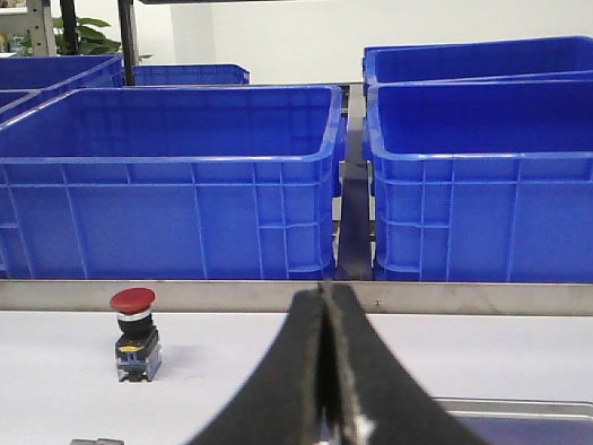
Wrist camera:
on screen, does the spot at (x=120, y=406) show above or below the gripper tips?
below

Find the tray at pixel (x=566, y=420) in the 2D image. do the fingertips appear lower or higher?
higher

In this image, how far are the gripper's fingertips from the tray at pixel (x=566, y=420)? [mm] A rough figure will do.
390

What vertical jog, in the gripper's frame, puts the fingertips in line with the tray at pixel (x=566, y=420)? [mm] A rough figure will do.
250 down

